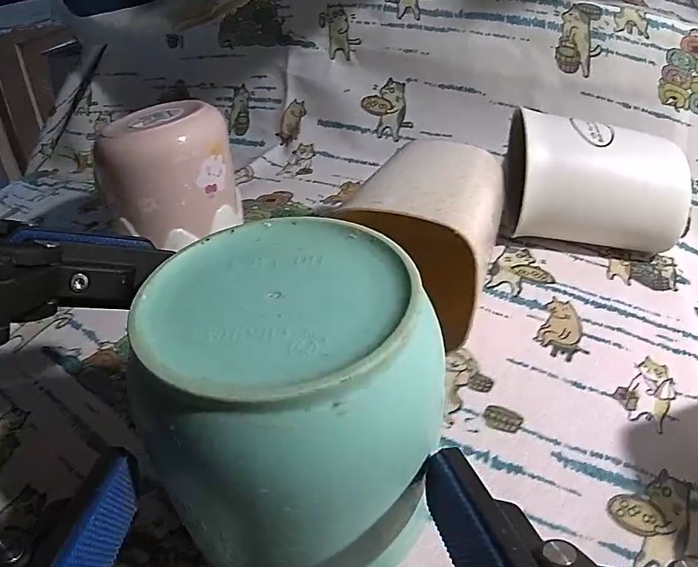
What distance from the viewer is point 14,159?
1220 mm

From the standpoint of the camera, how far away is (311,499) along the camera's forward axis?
0.320 ft

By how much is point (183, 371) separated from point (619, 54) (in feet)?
1.123

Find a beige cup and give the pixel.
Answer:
[428, 220]

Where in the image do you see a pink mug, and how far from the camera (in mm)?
(168, 165), 241 mm

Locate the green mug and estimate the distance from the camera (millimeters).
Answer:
(282, 401), 89 millimeters

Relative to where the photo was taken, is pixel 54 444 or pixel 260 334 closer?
pixel 260 334

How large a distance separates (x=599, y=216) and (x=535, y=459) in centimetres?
15.4

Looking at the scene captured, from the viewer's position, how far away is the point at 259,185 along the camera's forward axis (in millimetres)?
384

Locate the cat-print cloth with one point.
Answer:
(617, 510)

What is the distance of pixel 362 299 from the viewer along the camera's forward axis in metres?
0.114

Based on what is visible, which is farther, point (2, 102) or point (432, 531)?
point (2, 102)

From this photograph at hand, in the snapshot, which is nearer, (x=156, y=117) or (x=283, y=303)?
(x=283, y=303)

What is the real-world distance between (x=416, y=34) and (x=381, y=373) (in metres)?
0.333

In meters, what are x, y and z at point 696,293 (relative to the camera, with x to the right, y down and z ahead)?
(0.218, 0.001, 0.245)

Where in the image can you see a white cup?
(602,188)

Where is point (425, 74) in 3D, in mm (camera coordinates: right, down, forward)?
(64, -166, 359)

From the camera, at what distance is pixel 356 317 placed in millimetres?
109

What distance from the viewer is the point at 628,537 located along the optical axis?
0.135 metres

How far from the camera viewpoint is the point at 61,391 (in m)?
0.206

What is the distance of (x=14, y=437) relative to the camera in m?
0.182
